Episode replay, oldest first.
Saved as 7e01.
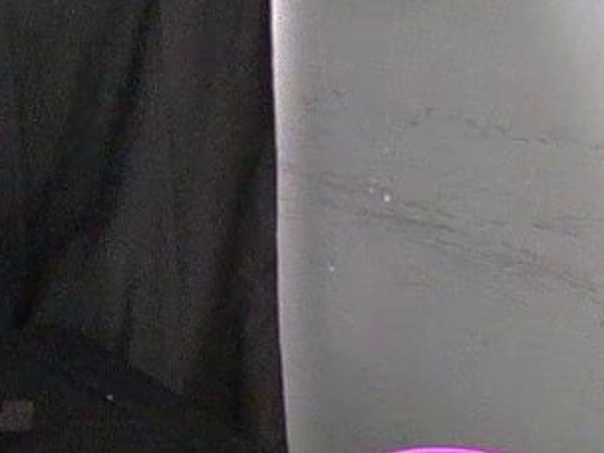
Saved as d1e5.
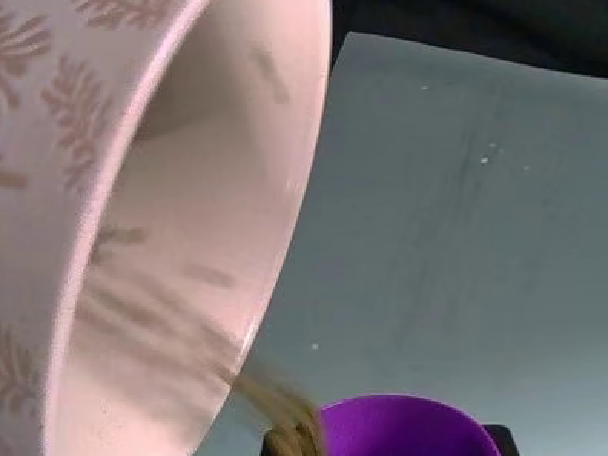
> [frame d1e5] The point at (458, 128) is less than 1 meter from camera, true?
Yes.
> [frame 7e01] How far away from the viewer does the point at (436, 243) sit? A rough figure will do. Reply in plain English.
The depth is 0.90 meters.
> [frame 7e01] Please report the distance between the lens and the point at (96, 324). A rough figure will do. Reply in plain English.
1.03 meters.
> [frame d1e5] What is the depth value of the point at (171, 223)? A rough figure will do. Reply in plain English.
The camera is 0.19 meters from the point at (171, 223).
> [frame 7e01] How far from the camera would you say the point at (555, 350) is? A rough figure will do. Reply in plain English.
0.80 meters or so.
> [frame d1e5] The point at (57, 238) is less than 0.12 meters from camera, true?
Yes.
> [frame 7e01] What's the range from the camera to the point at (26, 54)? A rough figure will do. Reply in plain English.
About 0.90 meters.
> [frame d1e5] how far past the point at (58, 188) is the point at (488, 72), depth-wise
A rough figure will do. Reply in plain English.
Estimated 0.80 meters.
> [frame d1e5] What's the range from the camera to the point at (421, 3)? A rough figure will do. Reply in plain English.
The depth is 0.79 meters.
